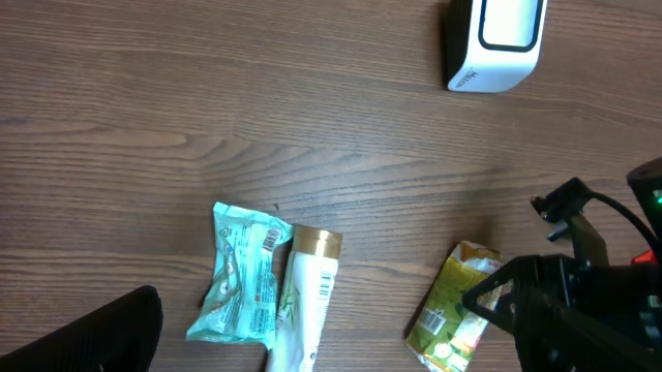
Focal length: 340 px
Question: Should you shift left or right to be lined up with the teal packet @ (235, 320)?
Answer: left

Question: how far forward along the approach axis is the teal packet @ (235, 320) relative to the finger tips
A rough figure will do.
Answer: 15 cm

